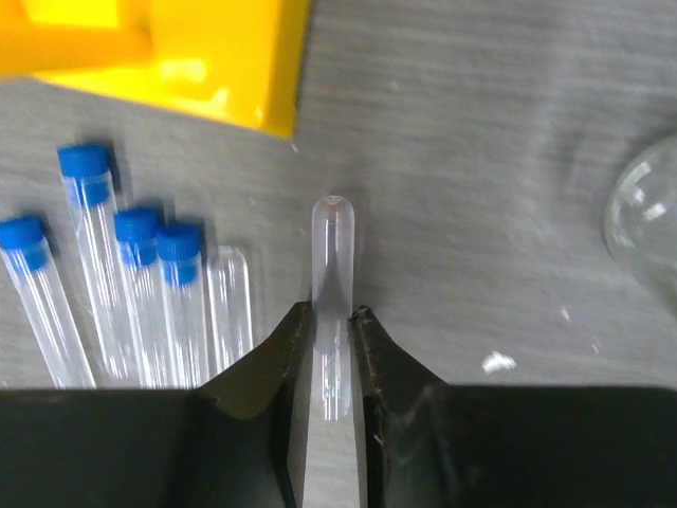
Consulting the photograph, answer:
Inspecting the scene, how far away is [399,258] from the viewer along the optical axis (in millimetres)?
144

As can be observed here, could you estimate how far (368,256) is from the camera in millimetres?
145

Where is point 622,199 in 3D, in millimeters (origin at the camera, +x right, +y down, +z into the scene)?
(80, -15, 127)

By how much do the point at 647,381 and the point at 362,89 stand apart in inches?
5.27

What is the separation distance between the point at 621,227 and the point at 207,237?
12.5 centimetres

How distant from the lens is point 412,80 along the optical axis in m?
0.12

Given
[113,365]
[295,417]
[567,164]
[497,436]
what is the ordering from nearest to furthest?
[497,436], [295,417], [567,164], [113,365]

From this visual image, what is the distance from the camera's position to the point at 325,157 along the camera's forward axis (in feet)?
0.44

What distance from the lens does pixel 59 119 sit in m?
0.14

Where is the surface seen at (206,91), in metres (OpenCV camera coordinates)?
(-0.033, -0.041, 0.115)

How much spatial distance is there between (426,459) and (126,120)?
13.2cm

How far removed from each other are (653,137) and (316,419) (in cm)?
14.2

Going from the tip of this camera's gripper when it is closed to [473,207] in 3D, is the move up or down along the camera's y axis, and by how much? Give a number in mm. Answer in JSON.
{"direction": "up", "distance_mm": 33}

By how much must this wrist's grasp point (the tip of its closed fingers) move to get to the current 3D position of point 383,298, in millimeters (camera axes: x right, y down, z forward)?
(17, -5, 1)

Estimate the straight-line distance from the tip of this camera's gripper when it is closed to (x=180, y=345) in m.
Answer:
0.06

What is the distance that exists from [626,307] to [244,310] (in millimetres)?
123

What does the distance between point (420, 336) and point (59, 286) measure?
0.413 ft

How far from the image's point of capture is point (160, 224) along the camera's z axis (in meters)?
0.15

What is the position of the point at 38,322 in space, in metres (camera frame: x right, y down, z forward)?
(-0.110, 0.025, 0.167)

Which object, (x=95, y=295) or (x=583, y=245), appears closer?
(x=583, y=245)

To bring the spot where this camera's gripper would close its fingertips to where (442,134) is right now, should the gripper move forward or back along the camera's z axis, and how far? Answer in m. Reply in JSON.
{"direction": "back", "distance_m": 0.022}

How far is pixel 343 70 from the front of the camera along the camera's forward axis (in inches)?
4.85

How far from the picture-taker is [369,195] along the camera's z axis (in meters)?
0.14

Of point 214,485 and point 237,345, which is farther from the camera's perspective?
point 237,345

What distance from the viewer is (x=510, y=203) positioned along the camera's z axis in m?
0.13

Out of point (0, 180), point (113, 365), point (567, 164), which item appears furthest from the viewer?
point (113, 365)

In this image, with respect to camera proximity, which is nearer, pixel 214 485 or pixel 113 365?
pixel 214 485
